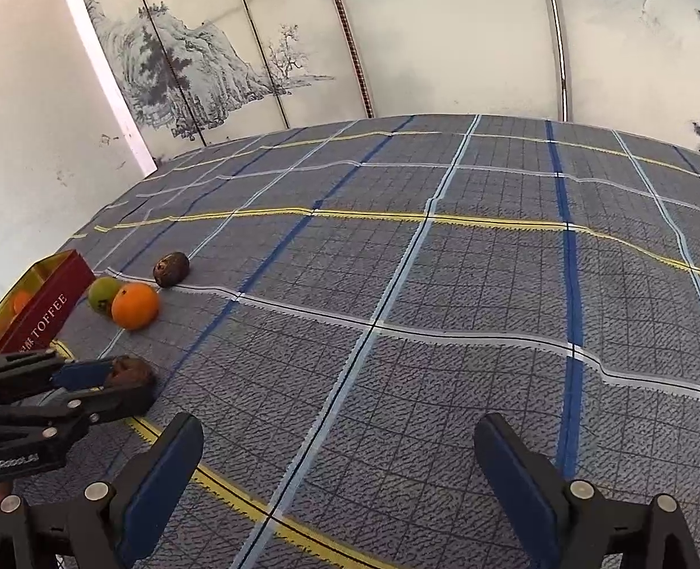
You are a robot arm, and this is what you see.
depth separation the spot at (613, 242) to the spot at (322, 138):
0.316 m
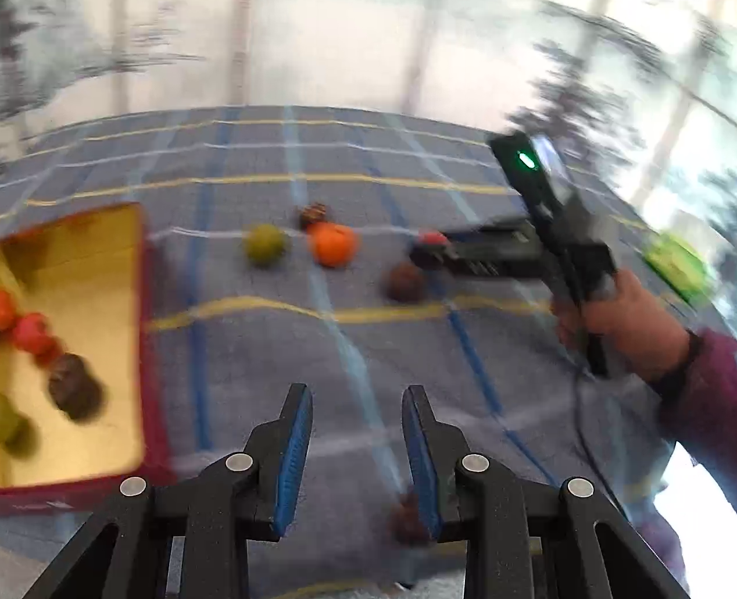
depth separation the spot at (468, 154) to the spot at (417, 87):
0.328 m
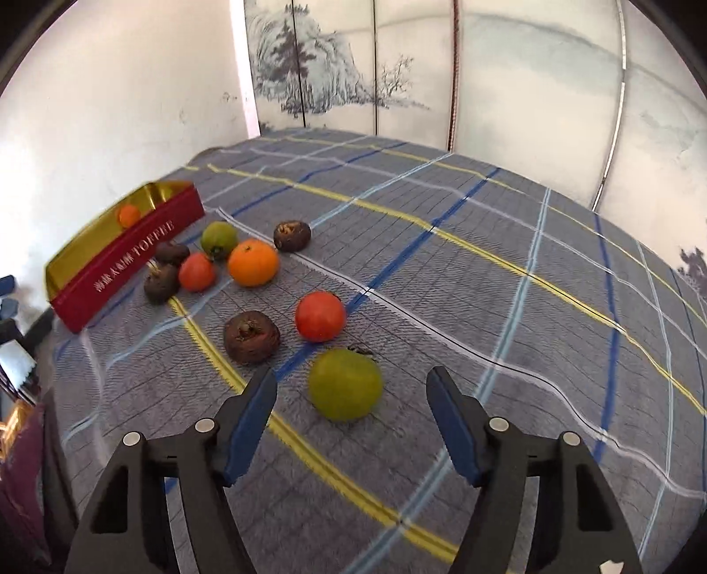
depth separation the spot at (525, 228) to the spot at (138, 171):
0.879 m
